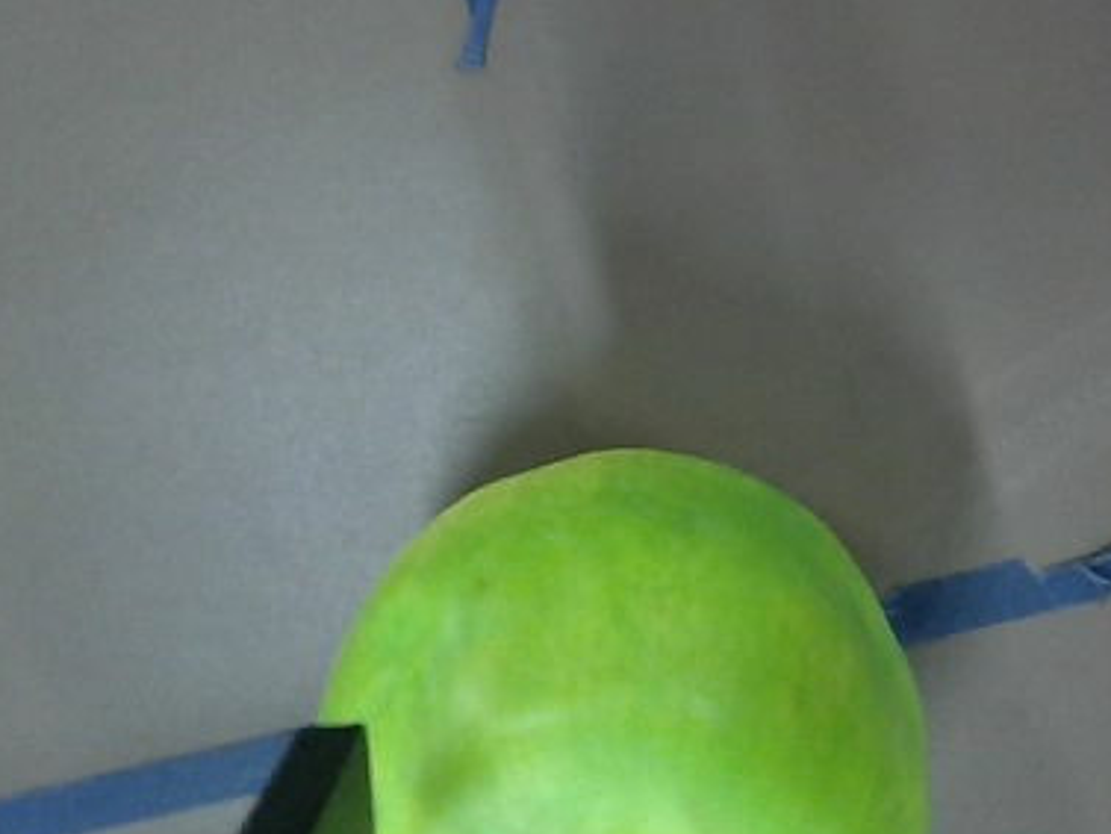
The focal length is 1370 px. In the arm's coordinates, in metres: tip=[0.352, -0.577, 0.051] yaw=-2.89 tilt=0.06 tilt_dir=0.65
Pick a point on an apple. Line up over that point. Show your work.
Apple: pixel (632, 714)
Spot straight below the gripper: (778, 749)
Error right in the picture ≈ -0.015 m
Error up in the picture ≈ 0.009 m
Picture right, in the arm's axes = (cos(yaw), sin(yaw)) = (cos(-2.89), sin(-2.89)) = (-0.969, -0.249)
Picture up, in the arm's axes = (-sin(yaw), cos(yaw)) = (0.249, -0.969)
Move = error right · picture right + error up · picture up = -0.015 · (-0.969, -0.249) + 0.009 · (0.249, -0.969) = (0.017, -0.005) m
Goal = tip + move = (0.352, -0.577) + (0.017, -0.005) = (0.369, -0.582) m
Distance to move = √(0.017² + (-0.005)²) = 0.018 m
Lined up to begin with (within 0.02 m)? 0.018 < 0.02, so yes
